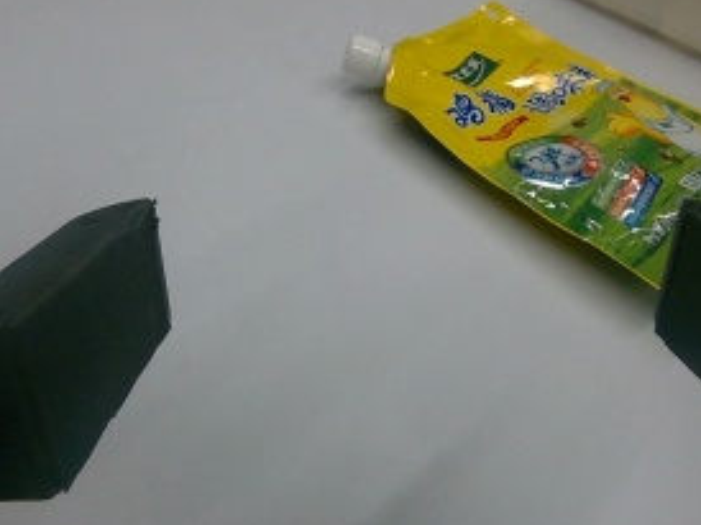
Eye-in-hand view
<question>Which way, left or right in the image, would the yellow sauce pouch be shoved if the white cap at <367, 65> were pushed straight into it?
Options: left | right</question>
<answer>right</answer>
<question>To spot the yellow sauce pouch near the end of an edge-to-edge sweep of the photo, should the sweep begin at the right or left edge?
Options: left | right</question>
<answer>left</answer>
